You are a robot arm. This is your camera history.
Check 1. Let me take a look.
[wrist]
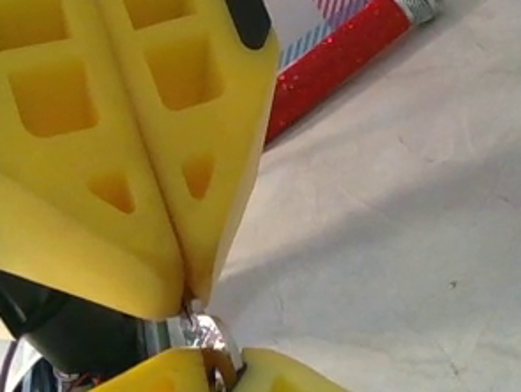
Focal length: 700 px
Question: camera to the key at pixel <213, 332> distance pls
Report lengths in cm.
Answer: about 9.3 centimeters

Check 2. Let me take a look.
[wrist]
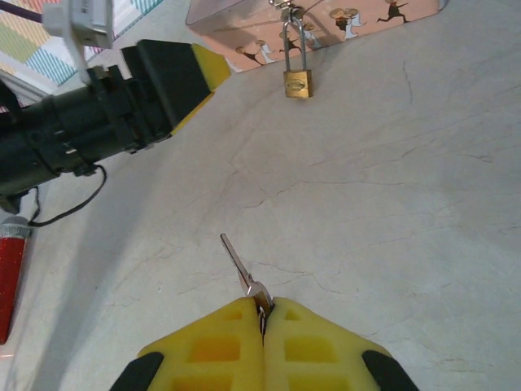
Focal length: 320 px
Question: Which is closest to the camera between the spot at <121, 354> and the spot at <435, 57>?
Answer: the spot at <435, 57>

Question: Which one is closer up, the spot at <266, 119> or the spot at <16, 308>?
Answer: the spot at <266, 119>

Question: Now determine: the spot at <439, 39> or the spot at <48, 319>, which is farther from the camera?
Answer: the spot at <48, 319>

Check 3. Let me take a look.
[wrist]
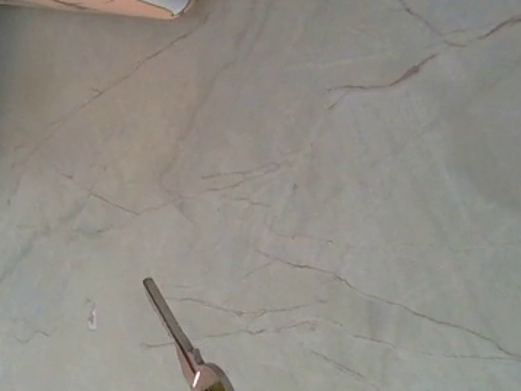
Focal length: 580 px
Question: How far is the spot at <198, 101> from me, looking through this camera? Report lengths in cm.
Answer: about 18.9 centimeters

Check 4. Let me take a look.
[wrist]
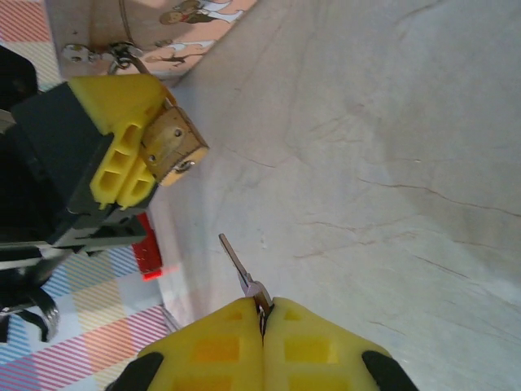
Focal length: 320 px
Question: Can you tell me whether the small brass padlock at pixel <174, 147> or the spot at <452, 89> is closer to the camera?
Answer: the spot at <452, 89>

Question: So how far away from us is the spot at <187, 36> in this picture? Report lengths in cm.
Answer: about 17.7 centimeters

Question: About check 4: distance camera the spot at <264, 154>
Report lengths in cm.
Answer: about 17.7 centimeters

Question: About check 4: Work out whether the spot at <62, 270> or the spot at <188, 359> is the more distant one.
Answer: the spot at <62, 270>

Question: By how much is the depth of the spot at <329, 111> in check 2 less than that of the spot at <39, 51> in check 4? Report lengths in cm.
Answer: 35.8 centimeters

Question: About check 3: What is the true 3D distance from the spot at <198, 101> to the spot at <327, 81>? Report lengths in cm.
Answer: about 4.9 centimeters

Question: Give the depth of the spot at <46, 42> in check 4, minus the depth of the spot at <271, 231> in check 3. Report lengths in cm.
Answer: 49.9 centimeters

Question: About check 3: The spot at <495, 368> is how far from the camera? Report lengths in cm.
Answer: about 13.5 centimeters

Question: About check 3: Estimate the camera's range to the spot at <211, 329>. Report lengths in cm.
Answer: about 19.0 centimeters

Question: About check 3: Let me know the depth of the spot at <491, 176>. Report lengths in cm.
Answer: about 13.4 centimeters

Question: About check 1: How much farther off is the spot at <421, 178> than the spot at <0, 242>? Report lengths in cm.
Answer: about 36.3 centimeters

